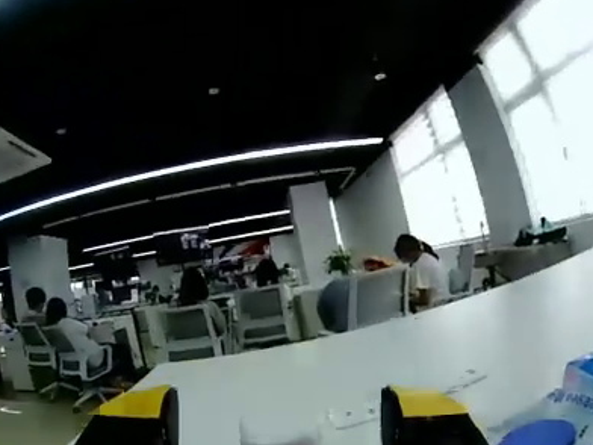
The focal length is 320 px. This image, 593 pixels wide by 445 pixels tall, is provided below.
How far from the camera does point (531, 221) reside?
2359 mm

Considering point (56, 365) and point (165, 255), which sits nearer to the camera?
point (56, 365)

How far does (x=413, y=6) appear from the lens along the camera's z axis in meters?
2.325

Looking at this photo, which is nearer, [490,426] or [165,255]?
[490,426]

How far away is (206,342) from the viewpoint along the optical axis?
2449 millimetres

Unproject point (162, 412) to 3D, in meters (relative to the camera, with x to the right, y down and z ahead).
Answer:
(-0.040, 0.056, 0.077)

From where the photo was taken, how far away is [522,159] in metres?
2.449

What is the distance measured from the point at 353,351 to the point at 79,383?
3193mm

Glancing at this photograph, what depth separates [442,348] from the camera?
2.043 ft

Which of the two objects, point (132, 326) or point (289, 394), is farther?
point (132, 326)

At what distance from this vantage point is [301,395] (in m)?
0.543

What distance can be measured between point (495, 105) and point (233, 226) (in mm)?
4409

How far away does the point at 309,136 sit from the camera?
479.4cm

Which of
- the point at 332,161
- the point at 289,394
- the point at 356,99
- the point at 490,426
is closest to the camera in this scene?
the point at 490,426

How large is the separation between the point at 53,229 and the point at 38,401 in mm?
3778

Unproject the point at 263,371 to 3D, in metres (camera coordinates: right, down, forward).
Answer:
(-0.080, 0.372, 0.738)

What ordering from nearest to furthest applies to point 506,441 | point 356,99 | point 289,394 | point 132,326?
point 506,441 < point 289,394 < point 132,326 < point 356,99

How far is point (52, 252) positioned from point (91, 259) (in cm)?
80.4

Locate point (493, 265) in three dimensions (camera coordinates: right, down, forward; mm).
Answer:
(1871, 382, 2597)

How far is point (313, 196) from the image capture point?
5623mm

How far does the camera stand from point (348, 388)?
0.537m

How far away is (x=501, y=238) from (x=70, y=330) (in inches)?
169.78

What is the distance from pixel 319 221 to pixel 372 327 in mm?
4536
